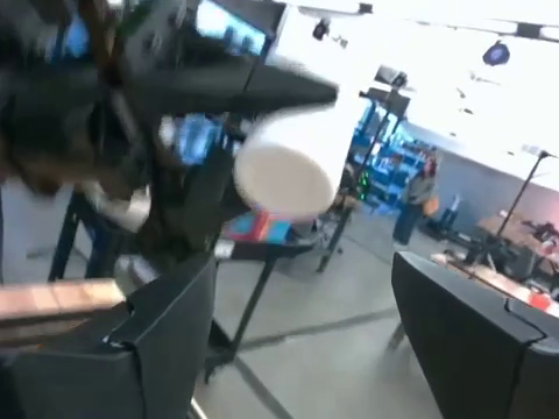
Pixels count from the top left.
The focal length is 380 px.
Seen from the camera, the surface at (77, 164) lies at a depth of 7 in.
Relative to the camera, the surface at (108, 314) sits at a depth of 3 in.
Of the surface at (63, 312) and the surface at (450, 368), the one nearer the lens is the surface at (450, 368).
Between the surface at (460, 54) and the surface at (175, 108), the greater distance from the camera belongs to the surface at (460, 54).
